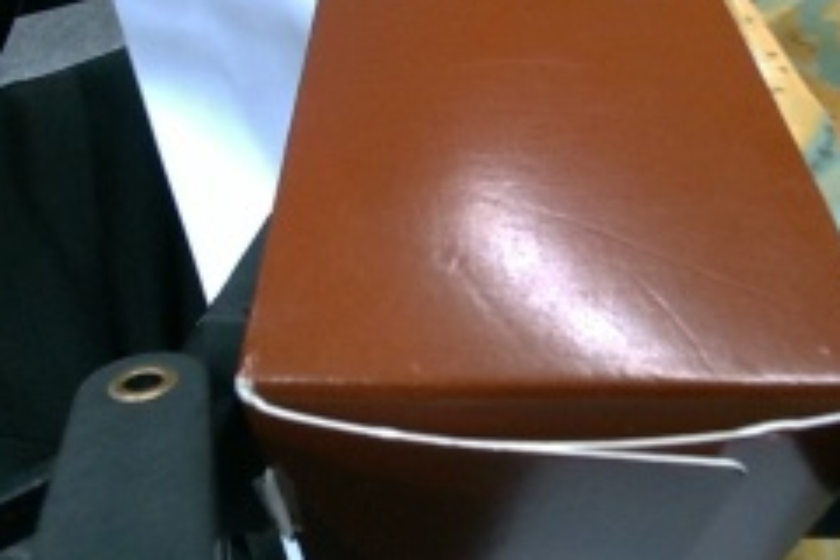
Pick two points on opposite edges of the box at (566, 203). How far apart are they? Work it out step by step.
Actual size ≈ 5.5 cm
Opposite edges: (278, 203), (824, 203)
Size in the image = 824 - 278 = 546 px
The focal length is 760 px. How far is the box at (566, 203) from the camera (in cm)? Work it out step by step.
Distance from the camera = focal length · actual size / size in the image = 760 · 5.5 / 546 = 7.7 cm
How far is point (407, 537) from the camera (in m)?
0.07
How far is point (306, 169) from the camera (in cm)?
7.8
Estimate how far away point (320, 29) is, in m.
0.10
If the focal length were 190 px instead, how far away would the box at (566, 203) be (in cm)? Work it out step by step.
Distance from the camera = focal length · actual size / size in the image = 190 · 5.5 / 546 = 1.9 cm
